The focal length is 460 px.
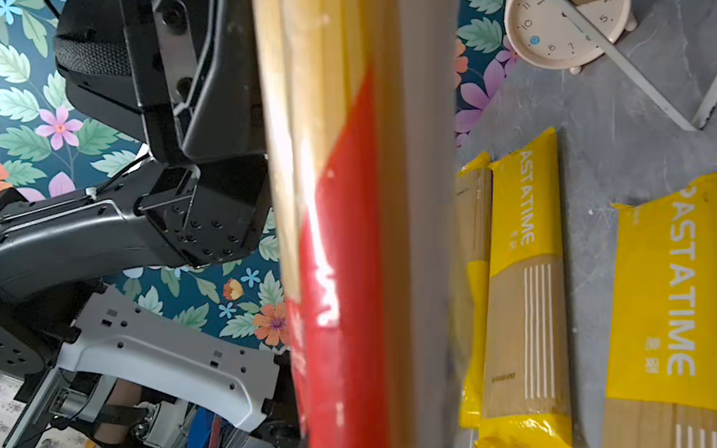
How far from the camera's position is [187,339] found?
0.470 m

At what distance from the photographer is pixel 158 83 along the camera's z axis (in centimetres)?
17.0

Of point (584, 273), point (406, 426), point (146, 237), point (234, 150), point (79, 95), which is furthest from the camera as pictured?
point (584, 273)

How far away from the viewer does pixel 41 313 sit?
401mm

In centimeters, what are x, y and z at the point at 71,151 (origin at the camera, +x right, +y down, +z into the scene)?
(-43.2, -10.5, 69.4)

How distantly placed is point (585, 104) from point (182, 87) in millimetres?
460

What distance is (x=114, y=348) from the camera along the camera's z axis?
42.7 centimetres

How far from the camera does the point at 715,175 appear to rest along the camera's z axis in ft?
1.025

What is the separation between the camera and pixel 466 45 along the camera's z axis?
0.716 m

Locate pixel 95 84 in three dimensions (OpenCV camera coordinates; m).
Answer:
(-0.137, -0.069, 0.237)

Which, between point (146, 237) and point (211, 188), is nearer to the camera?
point (211, 188)

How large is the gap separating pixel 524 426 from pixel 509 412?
0.053ft

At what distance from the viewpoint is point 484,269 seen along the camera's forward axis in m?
0.493

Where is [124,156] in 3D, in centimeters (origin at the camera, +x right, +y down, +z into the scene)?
(-35.9, -10.1, 70.7)

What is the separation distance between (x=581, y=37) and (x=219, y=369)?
50.6cm

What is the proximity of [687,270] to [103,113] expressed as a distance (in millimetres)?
369

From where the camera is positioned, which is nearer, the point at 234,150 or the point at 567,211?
the point at 234,150

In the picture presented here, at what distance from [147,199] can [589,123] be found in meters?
0.423

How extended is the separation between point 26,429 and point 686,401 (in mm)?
1000

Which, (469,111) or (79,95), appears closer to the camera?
(79,95)

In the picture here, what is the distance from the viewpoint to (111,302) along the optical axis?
444 mm

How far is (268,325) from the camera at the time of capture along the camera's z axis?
86.0 cm

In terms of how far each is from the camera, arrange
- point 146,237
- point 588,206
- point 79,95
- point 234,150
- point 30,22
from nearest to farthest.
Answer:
point 234,150 → point 79,95 → point 146,237 → point 588,206 → point 30,22
